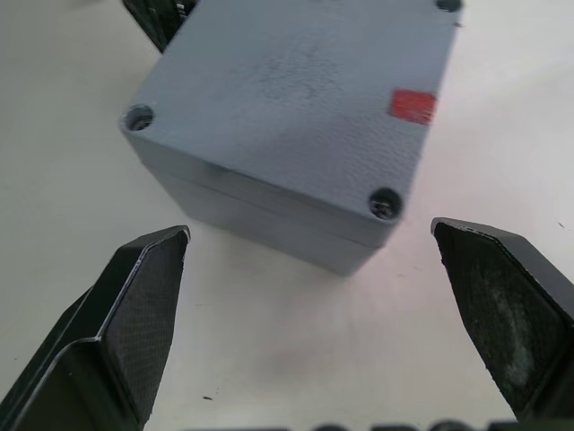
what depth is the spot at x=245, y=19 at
Looking through the camera, the spot at x=245, y=19 is about 10.2 cm away.
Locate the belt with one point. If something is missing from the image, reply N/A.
N/A
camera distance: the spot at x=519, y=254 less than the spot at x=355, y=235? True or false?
true
